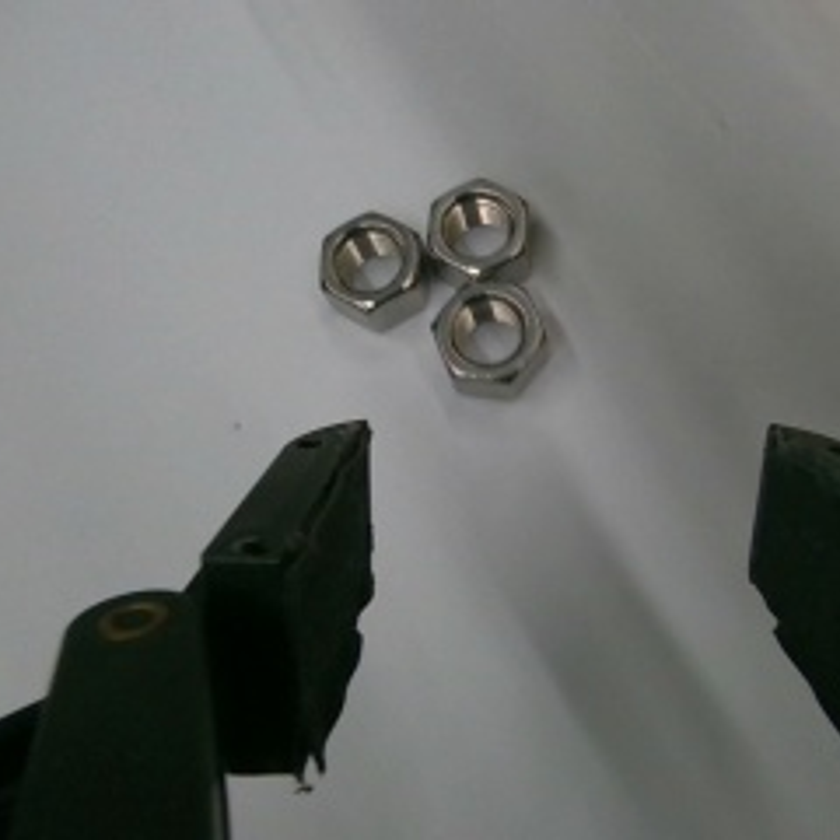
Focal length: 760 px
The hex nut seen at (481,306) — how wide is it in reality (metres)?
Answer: 0.021 m
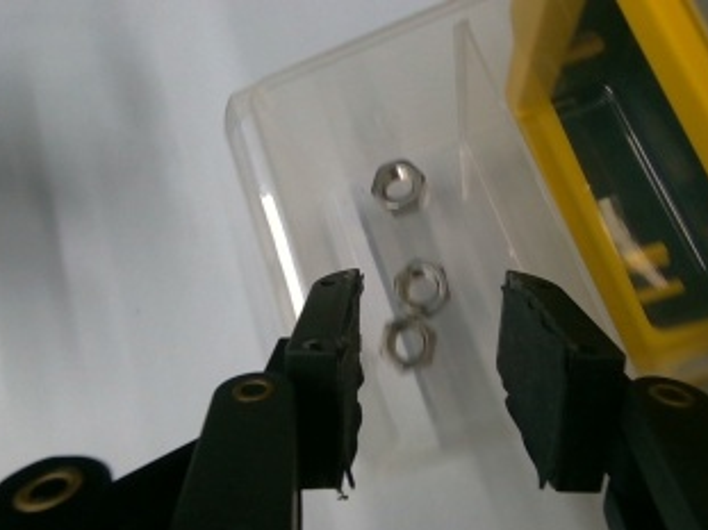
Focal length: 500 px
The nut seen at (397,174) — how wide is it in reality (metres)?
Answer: 0.021 m
